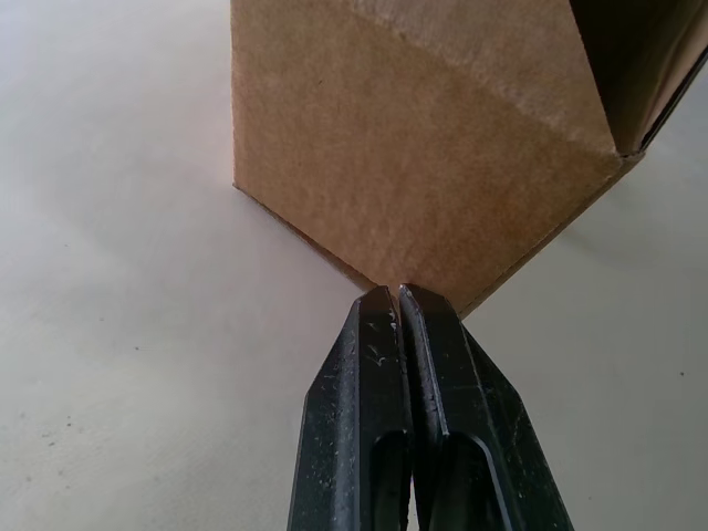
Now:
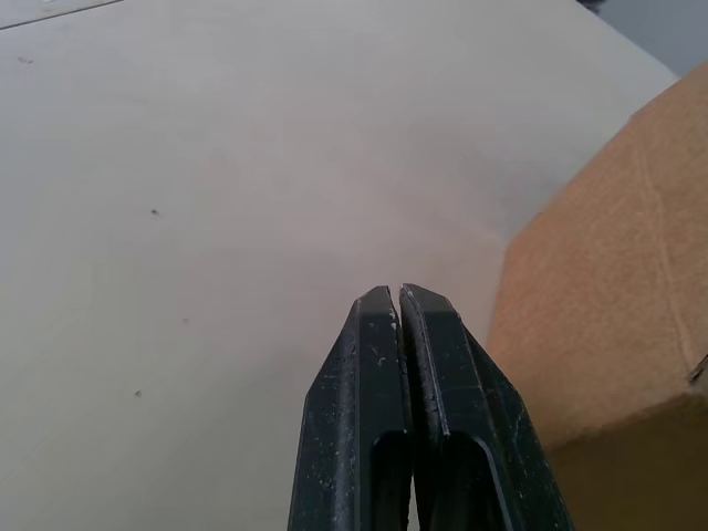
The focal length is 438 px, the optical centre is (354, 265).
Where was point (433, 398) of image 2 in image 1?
on the gripper
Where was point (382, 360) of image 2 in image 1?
on the gripper
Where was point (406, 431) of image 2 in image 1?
on the gripper
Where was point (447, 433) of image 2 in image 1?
on the gripper
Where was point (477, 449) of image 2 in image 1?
on the gripper
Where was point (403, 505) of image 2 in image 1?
on the gripper
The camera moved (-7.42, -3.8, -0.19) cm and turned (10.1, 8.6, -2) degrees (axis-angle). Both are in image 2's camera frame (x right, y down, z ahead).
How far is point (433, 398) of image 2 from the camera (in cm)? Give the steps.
Same point in image 1: it moves with the camera, so can't triangulate
Depth ~ 6.1 cm
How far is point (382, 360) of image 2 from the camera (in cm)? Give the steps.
Same point in image 1: it moves with the camera, so can't triangulate
Depth ~ 6.8 cm
